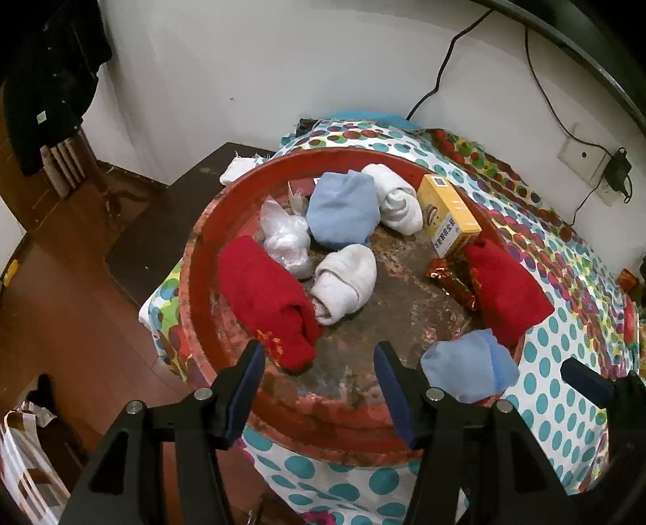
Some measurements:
1. Tell me the distance from the camera to the worn red tray at x=194, y=283.
18.6 centimeters
2. I want the one farther from the camera, pixel x=441, y=310 or pixel x=336, y=282.
pixel x=441, y=310
3. Is pixel x=321, y=436 further back in the scene than pixel x=210, y=96?
nope
4. Estimate the depth separation of pixel x=383, y=427 relative to pixel x=217, y=416.
9.5 centimeters
5. Say the depth of pixel x=415, y=381.
8.3 centimeters
